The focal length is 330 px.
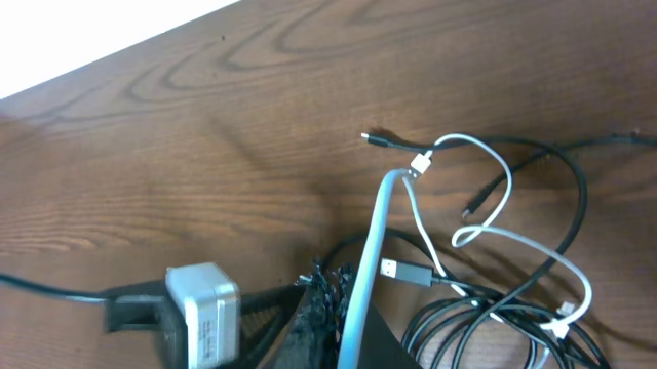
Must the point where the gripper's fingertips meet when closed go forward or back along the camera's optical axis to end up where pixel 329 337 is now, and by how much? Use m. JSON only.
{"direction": "back", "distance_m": 0.029}

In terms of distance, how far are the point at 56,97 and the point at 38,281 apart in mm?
345

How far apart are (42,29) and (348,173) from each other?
0.59 meters

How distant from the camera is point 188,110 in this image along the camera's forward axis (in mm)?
466

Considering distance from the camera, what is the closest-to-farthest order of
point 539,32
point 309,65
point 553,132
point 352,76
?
point 553,132
point 539,32
point 352,76
point 309,65

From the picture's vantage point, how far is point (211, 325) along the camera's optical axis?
16.2cm

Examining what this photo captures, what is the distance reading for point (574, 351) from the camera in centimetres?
23.1

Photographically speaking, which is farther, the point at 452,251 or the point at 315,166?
the point at 315,166

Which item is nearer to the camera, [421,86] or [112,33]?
[421,86]

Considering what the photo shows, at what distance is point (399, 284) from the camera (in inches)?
11.48

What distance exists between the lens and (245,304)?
241 mm

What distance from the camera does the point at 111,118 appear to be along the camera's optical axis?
0.54m

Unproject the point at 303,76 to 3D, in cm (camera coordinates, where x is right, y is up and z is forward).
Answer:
(-2.7, 12.8, 39.8)

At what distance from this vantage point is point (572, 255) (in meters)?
0.25

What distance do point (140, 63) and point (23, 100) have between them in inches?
13.64

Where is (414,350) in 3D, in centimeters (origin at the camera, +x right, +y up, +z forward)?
(7.3, -13.8, 27.3)

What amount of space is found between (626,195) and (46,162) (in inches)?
31.13

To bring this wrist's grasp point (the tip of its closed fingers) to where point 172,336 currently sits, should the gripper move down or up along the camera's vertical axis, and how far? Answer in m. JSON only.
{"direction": "down", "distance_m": 0.037}

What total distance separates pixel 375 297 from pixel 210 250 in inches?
7.83

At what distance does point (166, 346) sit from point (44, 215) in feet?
1.78

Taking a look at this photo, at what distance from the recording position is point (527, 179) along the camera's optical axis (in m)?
0.27

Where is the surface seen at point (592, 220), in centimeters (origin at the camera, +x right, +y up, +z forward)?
(20.1, -2.8, 24.8)

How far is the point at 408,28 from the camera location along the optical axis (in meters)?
0.36

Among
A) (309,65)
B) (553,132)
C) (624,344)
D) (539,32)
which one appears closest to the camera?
(624,344)

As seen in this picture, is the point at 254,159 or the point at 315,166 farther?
the point at 254,159

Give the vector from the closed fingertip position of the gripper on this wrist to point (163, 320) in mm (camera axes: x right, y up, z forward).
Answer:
(-78, -32, 65)

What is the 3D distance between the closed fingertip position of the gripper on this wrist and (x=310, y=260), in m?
0.24
